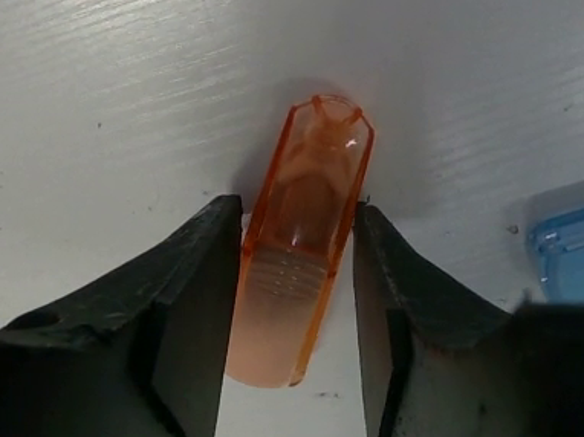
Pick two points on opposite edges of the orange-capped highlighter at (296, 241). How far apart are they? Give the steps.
Real size ≈ 2.3 cm
Edge pixels: (249, 227), (341, 255)
Size in pixels = √((341 - 249)² + (255 - 227)²) = 96 px
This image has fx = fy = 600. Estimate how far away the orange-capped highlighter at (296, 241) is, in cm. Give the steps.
Distance = focal length · real size / size in pixels = 600 · 2.3 / 96 = 14.4 cm
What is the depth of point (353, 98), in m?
0.139
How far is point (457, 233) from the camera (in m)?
0.153
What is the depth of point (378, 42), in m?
0.133
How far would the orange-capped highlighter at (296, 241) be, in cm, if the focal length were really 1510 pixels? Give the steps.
Distance = focal length · real size / size in pixels = 1510 · 2.3 / 96 = 36.2 cm
